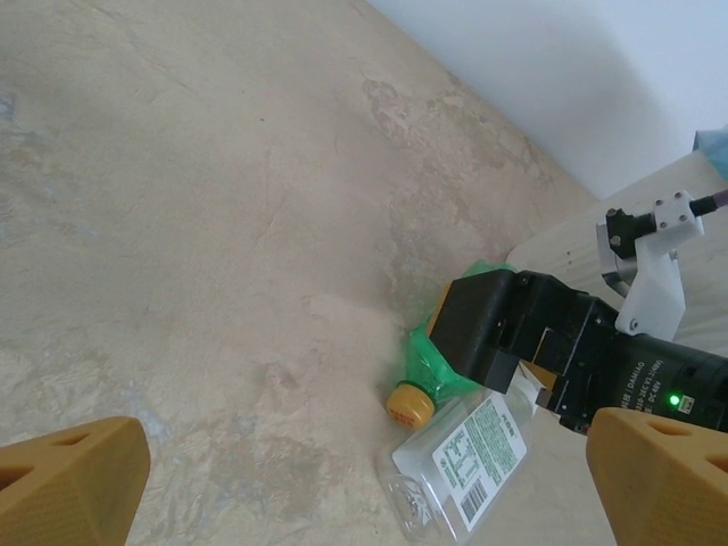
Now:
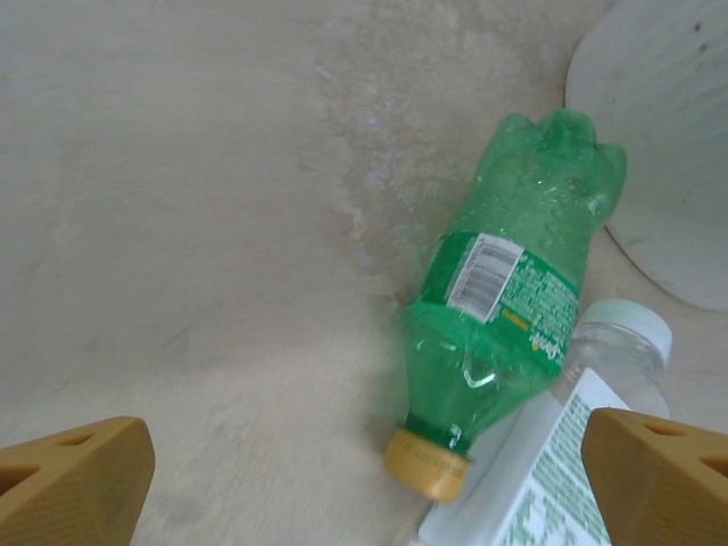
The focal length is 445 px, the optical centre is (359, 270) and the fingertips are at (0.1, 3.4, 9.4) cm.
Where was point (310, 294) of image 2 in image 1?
[366, 307]
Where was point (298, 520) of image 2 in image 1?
[337, 415]
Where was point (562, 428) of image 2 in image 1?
[481, 410]
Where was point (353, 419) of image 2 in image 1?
[372, 379]
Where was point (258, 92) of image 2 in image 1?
[364, 204]
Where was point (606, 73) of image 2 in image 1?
[526, 262]
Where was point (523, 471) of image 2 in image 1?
[459, 422]
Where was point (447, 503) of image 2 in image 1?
[417, 431]
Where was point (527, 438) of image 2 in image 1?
[463, 409]
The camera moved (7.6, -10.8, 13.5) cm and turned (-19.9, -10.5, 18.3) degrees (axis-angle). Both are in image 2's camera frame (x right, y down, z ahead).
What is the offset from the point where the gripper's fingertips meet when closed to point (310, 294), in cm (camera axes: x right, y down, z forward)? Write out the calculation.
In image 1: (366, 307)
Lens distortion: small
With the camera's turn undone = (366, 307) rotated by (19.9, 10.5, -18.3) degrees = (436, 133)
Disparity in y = 133 - 294 = -161 px
Pixels from centre = 133 - 270 = -137 px
Depth = (focal length × move down - pixels from centre × move ahead) / disparity = (445 × (-10.8) - (-137) × 13.5) / (-161) = (-4806 - (-1849.5)) / (-161) = -2956.5 / (-161) = 18.4 cm
Right of the camera = (x - centre x) × depth / focal length = (310 - 359) × 18.4 / 445 = -2.0 cm
Down from the camera = (y - centre y) × depth / focal length = (294 - 270) × 18.4 / 445 = 1.0 cm
Offset = (right, down, depth) - fingertips = (-2.0, 1.0, 18.4) - (0.1, 3.4, 9.4) = (-2.1, -2.4, 9.0) cm
Would closing now pinch that exact spot? no
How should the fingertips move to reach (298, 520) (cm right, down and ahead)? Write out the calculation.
In image 1: (337, 415)
Lens distortion: small
With the camera's turn undone = (337, 415) rotated by (19.9, 10.5, -18.3) degrees = (439, 245)
Disparity in y = 245 - 520 = -275 px
Pixels from centre = 245 - 270 = -25 px
Depth = (focal length × move down - pixels from centre × move ahead) / disparity = (445 × (-10.8) - (-25) × 13.5) / (-275) = (-4806 - (-337.5)) / (-275) = -4468.5 / (-275) = 16.2 cm
Right of the camera ≈ -2.3 cm
Down from the camera ≈ 9.2 cm
Offset = (right, down, depth) - fingertips = (-2.3, 9.2, 16.2) - (0.1, 3.4, 9.4) = (-2.4, 5.8, 6.8) cm
Would closing now pinch that exact spot? no
